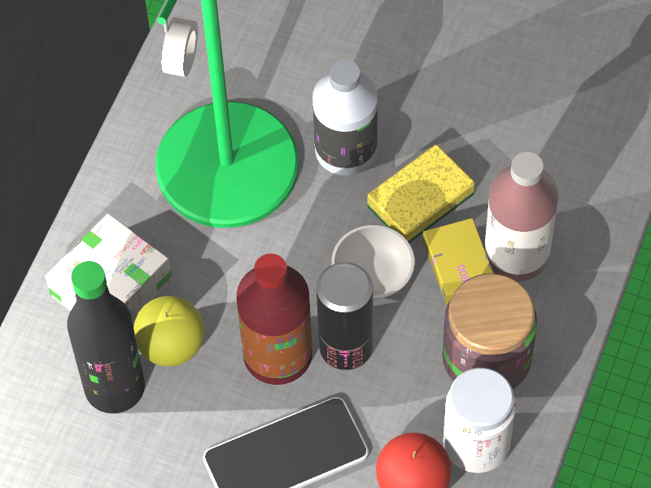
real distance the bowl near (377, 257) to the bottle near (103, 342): 0.33 metres
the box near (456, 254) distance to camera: 2.22 metres
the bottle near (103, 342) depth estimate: 2.04 metres
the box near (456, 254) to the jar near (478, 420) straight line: 0.24 metres
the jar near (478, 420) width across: 0.06 metres
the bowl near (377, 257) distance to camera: 2.24 metres
